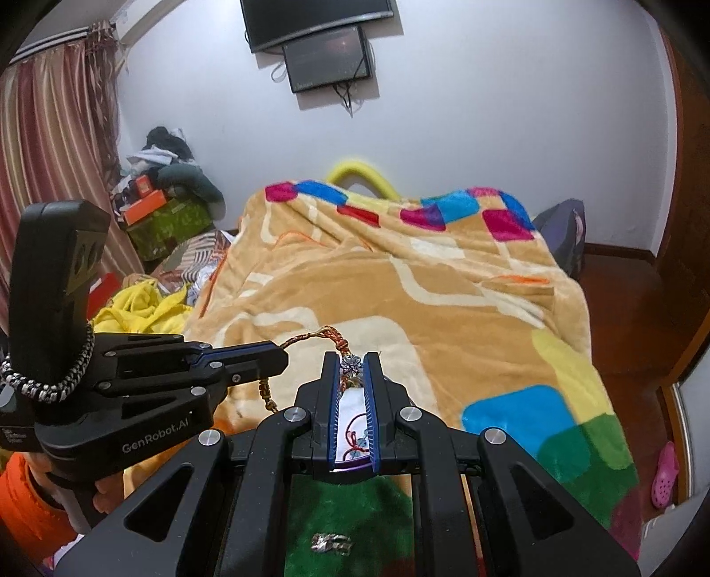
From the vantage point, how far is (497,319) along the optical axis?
28.1cm

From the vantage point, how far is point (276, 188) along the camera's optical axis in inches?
26.52

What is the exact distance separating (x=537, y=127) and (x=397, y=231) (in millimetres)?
1063

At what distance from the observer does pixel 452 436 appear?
0.07m

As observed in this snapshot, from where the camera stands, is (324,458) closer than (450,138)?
Yes

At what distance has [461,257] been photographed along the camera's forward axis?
1.706 feet

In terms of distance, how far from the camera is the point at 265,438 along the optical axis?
66 millimetres

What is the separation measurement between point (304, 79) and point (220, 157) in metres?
0.75

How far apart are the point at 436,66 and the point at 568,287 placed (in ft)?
3.75

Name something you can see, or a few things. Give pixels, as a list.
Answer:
- red cord [353, 436]
- small sparkly charm [351, 365]

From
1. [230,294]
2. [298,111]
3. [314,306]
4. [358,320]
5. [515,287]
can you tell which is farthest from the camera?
[298,111]

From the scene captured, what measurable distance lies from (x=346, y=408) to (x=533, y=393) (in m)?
0.17

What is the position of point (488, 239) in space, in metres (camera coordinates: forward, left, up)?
(0.543, -0.317, 0.119)

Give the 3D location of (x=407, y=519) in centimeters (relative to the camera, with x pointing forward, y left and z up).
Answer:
(13.5, -4.2, -15.3)

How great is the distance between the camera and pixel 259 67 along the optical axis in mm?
1032

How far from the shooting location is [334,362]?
0.362 ft

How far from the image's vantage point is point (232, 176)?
1507 millimetres

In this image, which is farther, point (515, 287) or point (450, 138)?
point (450, 138)
